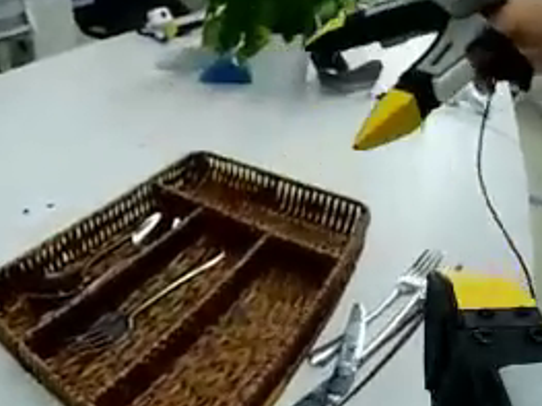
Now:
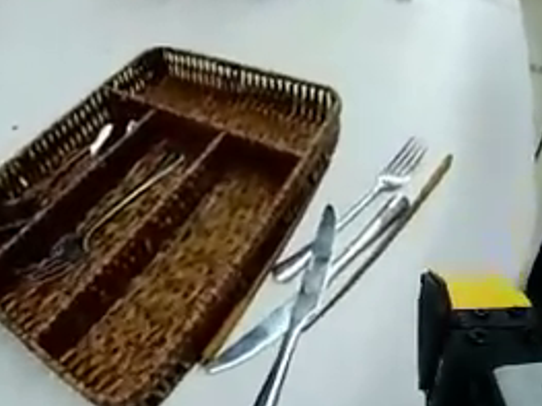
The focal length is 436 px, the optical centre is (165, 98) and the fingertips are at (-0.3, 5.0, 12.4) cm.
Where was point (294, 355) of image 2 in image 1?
out of view
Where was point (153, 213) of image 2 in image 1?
[202, 303]
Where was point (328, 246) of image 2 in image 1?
[357, 337]
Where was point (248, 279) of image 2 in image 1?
[287, 363]
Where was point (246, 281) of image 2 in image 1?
[286, 365]
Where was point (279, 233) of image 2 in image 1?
[314, 325]
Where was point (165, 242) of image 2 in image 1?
[209, 327]
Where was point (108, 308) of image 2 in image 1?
[152, 381]
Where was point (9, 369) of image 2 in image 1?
out of view
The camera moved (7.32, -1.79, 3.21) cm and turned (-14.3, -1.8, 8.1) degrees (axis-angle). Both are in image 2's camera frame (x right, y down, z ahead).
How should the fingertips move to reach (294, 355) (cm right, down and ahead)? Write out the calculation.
In image 1: out of view, so can't triangulate
Depth by eye ~ 26.2 cm
Right of the camera ~ 9.2 cm
Down from the camera ~ 18.3 cm
Offset = (right, down, depth) - fingertips = (9.2, 18.3, 26.2) - (-0.3, 5.0, 12.4) = (9.5, 13.3, 13.8) cm
Is that point where the fingertips would close? no
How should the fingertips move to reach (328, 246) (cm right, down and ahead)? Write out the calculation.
In image 1: (357, 337)
Lens distortion: too large to triangulate
Depth by eye ~ 33.0 cm
Right of the camera ~ 13.5 cm
Down from the camera ~ 12.3 cm
Offset = (right, down, depth) - fingertips = (13.5, 12.3, 33.0) - (-0.3, 5.0, 12.4) = (13.8, 7.3, 20.6) cm
Is that point where the fingertips would close? no
